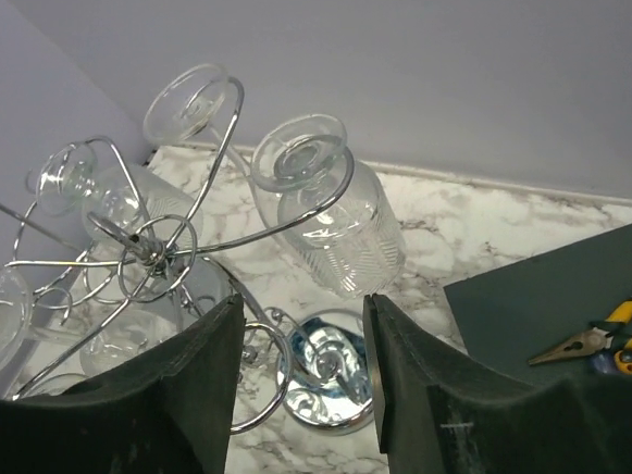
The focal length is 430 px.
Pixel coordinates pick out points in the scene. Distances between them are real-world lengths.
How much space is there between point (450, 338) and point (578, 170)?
246 mm

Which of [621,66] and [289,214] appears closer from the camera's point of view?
[289,214]

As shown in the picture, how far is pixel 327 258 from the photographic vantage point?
0.806ft

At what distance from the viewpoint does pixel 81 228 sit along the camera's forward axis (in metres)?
0.80

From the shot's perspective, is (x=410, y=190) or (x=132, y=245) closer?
(x=132, y=245)

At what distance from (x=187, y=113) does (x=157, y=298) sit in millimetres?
127

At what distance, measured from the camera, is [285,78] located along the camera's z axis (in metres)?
0.56

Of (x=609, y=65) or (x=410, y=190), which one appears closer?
(x=609, y=65)

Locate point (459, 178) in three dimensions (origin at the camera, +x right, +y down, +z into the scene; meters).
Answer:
(0.195, -0.079, 0.576)

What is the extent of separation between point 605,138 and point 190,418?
0.50m

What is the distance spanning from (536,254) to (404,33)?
0.29 metres

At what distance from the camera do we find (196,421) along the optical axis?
0.294ft

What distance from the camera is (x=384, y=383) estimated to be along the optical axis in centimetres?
10.8

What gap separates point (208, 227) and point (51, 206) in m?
0.42

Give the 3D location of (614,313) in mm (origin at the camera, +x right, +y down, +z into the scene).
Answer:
(277, 71, 386)

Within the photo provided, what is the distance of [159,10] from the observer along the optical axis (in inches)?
21.41

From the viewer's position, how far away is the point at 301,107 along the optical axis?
607mm

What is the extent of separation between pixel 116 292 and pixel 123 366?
0.69 meters

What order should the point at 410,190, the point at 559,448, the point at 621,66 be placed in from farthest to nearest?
1. the point at 410,190
2. the point at 621,66
3. the point at 559,448

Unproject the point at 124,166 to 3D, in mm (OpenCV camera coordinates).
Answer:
(-132, -48, 295)

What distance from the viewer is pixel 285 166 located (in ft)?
0.76

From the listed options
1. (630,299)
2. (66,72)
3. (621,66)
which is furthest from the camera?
(66,72)

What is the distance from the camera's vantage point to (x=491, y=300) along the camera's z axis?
17.40 inches
